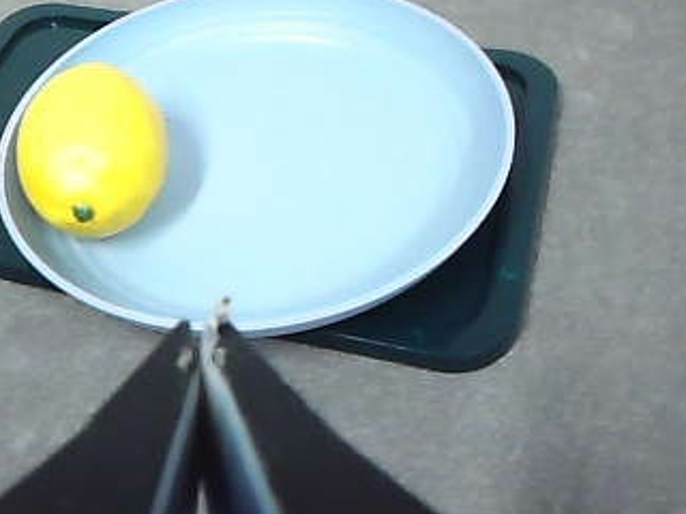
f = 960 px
> To move the lemon toward the middle of the image, do I slide it right or left?
a. left
b. right
b. right
> In a left-right mirrored copy of this photo, which side shows the lemon, right or left?
a. right
b. left
a. right
